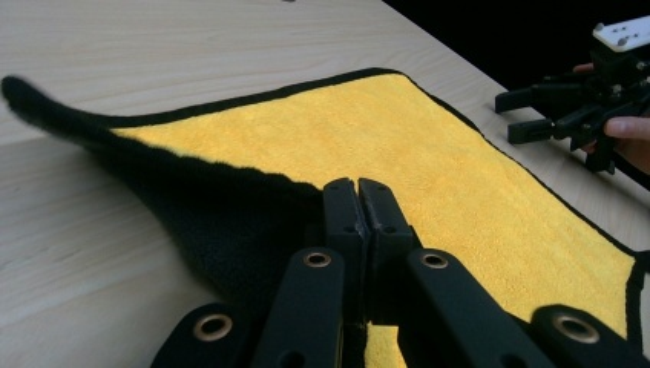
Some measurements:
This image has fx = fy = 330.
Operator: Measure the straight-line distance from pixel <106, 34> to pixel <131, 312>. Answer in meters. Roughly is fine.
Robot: 0.20 meters
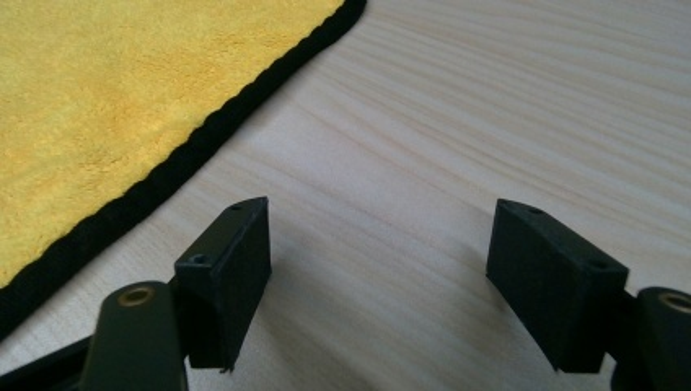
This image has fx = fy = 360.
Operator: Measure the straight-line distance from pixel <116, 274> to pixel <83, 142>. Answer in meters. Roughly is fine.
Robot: 0.06 meters
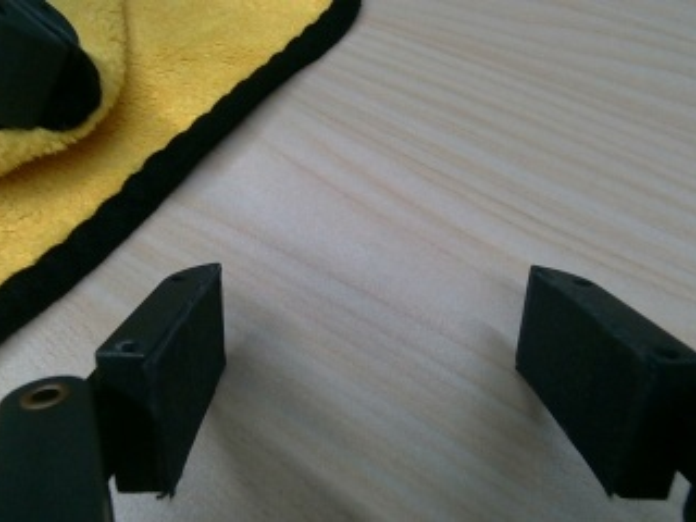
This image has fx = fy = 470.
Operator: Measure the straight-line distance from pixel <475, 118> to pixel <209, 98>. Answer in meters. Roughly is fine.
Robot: 0.08 meters
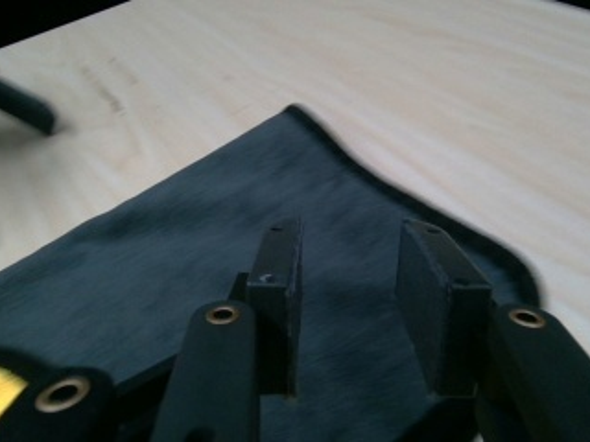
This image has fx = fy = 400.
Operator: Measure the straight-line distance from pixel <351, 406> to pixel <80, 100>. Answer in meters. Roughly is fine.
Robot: 0.31 meters
